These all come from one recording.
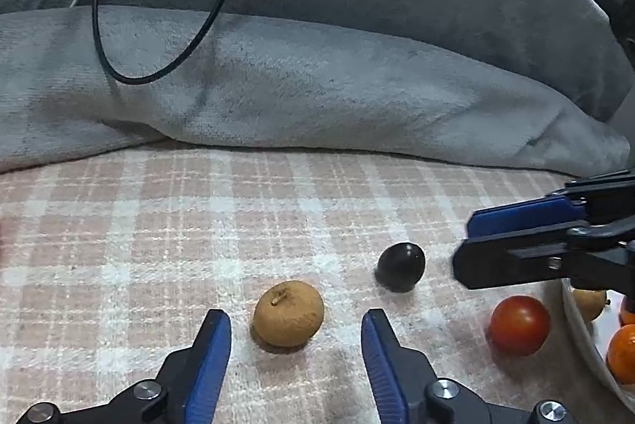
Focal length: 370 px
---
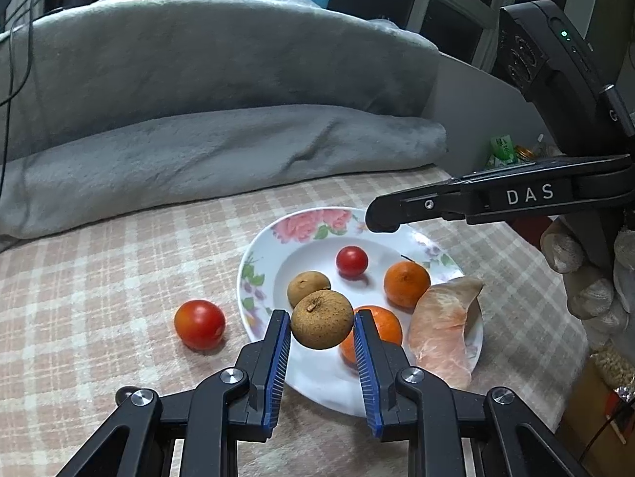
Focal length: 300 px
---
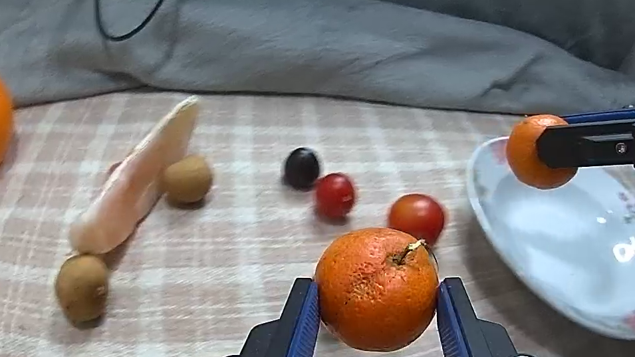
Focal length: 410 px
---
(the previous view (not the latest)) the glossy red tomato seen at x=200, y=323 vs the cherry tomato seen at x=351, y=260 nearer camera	The glossy red tomato.
